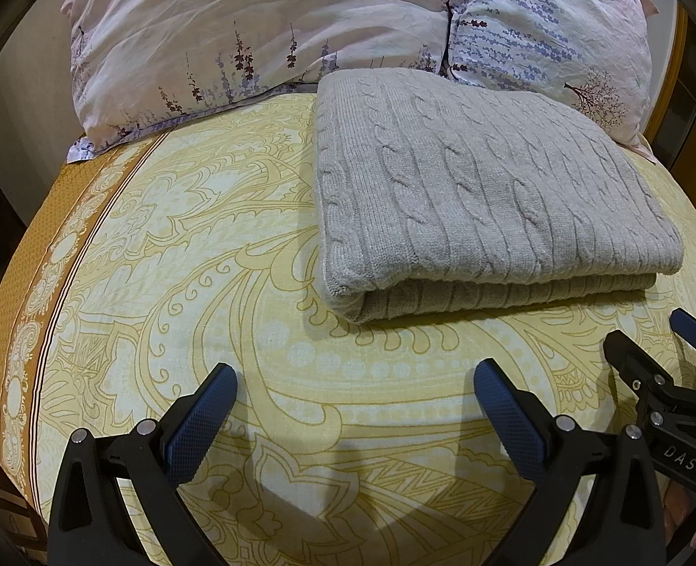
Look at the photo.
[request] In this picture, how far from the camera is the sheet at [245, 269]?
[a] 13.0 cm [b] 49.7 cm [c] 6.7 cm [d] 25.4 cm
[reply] a
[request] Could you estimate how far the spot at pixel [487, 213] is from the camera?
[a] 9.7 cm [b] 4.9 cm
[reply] a
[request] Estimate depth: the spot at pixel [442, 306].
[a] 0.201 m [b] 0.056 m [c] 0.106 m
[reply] c
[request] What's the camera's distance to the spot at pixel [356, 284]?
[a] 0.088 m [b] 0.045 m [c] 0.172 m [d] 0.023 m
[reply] a
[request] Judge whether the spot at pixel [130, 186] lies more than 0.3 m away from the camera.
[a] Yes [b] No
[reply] b
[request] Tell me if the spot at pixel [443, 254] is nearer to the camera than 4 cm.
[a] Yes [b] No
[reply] b
